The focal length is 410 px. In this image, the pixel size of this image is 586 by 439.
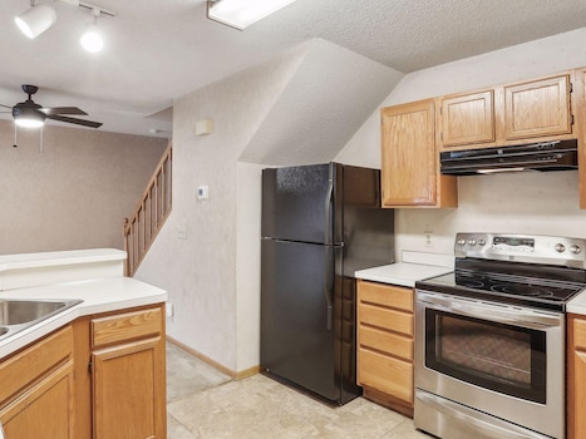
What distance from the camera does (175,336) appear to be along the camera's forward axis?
13.3 ft

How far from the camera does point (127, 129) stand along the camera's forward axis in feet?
19.0

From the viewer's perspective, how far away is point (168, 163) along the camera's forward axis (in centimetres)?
472

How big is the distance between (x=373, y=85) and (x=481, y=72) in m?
0.76

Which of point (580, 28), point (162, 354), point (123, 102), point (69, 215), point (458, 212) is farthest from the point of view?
point (69, 215)

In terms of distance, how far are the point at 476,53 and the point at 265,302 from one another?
244 centimetres

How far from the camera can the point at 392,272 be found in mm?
2912

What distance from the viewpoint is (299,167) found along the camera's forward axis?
118 inches

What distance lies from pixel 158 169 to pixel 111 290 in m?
2.59

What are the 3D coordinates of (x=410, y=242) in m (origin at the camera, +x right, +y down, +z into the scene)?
(0.95, 0.19, 3.35)

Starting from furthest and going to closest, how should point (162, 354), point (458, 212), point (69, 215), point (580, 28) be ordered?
point (69, 215), point (458, 212), point (580, 28), point (162, 354)

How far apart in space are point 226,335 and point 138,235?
242 centimetres

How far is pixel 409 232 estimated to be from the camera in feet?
11.0

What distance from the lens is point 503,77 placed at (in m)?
2.85

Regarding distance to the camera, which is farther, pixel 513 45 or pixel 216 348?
pixel 216 348

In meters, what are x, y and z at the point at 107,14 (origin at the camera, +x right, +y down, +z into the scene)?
(-1.05, -1.15, 2.24)

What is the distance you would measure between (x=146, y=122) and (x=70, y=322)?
398cm

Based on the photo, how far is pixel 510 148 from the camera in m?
2.46

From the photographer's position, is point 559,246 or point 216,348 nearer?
point 559,246

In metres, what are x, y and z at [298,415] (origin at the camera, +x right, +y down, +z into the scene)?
(0.03, 1.31, 2.74)

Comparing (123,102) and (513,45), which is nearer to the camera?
(513,45)

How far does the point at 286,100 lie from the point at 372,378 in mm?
2049

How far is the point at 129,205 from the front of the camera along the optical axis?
619 cm
